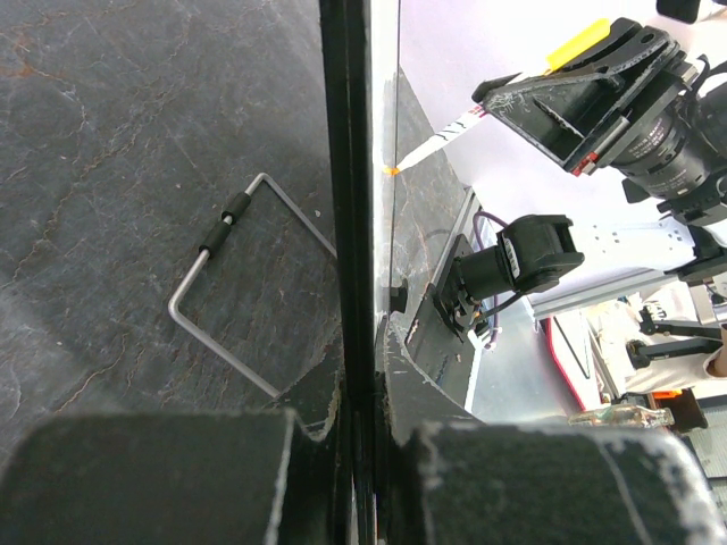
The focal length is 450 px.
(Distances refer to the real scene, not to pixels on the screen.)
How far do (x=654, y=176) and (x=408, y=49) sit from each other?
52.7 cm

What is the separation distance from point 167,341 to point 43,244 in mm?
70

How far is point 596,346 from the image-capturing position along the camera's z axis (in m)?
1.261

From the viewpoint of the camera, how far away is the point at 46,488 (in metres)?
0.030

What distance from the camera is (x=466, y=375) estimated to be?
1.713 feet

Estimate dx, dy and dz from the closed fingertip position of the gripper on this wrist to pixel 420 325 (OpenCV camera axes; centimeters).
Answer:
(5.6, 3.6, 32.6)

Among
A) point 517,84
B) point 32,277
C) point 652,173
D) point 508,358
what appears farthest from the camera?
point 508,358

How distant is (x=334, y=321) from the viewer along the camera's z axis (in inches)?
13.94

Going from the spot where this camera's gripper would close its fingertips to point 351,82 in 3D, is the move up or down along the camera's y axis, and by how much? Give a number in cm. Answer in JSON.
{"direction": "up", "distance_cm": 4.7}

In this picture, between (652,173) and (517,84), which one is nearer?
(517,84)

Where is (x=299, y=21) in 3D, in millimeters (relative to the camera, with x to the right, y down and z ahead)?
(-77, -274, 480)

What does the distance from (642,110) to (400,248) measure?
265mm

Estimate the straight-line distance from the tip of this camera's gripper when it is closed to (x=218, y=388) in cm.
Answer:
13.1

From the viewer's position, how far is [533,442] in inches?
1.26

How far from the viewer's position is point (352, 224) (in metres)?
0.074

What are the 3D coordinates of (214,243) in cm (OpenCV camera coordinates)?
(-9.6, -1.8, 27.3)

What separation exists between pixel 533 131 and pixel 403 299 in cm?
17.9

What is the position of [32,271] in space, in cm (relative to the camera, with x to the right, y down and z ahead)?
(-14.3, -0.1, 18.7)

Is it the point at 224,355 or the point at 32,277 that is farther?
the point at 224,355

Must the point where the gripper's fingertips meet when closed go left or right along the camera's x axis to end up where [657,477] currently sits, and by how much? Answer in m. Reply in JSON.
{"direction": "right", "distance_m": 0.022}

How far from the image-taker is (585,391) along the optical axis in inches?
38.84

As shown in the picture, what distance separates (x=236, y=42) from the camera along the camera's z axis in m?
0.367

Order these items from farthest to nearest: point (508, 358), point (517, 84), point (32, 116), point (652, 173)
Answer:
point (508, 358)
point (652, 173)
point (517, 84)
point (32, 116)

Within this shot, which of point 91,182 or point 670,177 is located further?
point 670,177

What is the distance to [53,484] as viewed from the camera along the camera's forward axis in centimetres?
3.0

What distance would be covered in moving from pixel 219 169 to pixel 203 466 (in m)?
0.296

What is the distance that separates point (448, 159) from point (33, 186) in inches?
28.08
